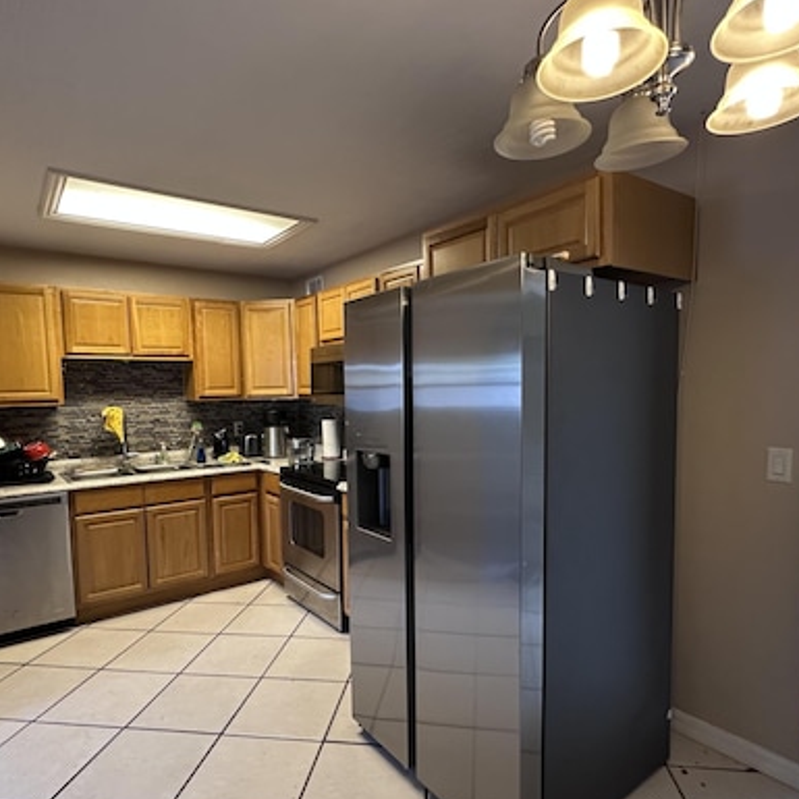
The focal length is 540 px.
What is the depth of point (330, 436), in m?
3.939
